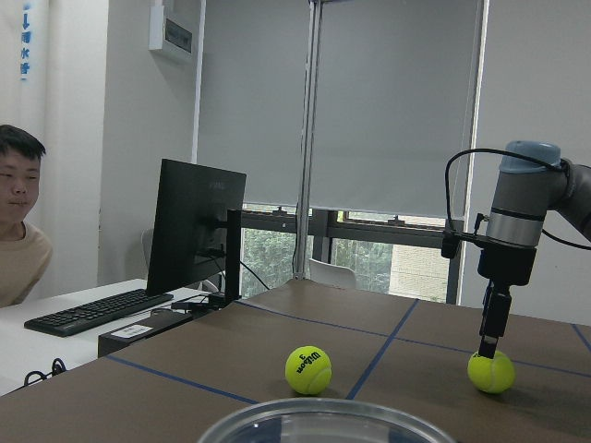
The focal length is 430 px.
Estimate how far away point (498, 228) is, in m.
0.636
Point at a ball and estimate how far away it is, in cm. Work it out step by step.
Position in the image: (308, 369)
Endpoints: (308, 345), (308, 394)
Size in the image = 394 - 345 = 49 px
Real size ≈ 6.7 cm
Distance from the camera = focal length × real size / size in the image = 430 × 6.7 / 49 = 58.8 cm
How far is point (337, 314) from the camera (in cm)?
104.6
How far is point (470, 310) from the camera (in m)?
1.180
